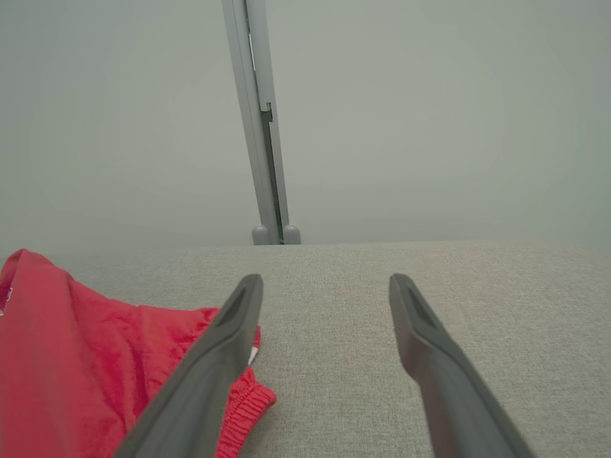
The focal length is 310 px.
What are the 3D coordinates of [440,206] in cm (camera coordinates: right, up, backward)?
(30.0, 5.0, -69.4)

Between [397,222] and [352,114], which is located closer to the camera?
[352,114]

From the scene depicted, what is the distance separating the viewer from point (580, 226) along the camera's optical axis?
681 mm

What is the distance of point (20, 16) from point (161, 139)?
1.029ft

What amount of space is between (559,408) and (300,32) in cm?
62.7

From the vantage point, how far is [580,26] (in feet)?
1.710

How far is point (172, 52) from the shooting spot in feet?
1.991

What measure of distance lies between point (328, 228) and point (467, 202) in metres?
0.315

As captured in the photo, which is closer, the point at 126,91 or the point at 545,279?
the point at 545,279

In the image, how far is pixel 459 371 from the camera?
0.067m

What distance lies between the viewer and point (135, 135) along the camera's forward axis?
681 mm

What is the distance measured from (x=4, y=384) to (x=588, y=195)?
0.942 meters

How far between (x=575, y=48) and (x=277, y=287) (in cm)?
66.3

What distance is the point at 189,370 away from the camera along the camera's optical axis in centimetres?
6.9

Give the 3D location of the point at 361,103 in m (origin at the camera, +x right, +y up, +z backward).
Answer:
(0.108, 0.239, -0.615)

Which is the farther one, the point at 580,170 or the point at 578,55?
the point at 580,170

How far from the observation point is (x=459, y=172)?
65.5 centimetres

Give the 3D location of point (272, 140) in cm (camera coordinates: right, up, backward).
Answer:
(-6.7, 18.1, -66.7)

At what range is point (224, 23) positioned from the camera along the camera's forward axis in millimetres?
581

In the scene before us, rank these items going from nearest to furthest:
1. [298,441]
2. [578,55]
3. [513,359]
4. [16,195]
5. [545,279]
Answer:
[298,441] < [513,359] < [545,279] < [578,55] < [16,195]

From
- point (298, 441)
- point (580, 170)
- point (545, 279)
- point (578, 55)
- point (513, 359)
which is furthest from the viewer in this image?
point (580, 170)

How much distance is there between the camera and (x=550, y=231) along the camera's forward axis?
0.692 meters

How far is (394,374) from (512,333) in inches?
4.47
